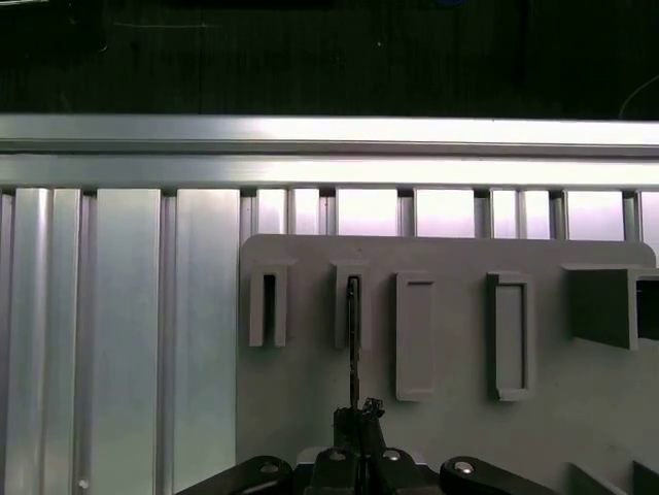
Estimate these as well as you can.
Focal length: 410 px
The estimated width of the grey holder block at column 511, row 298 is 2cm.
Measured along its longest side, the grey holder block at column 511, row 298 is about 6cm.
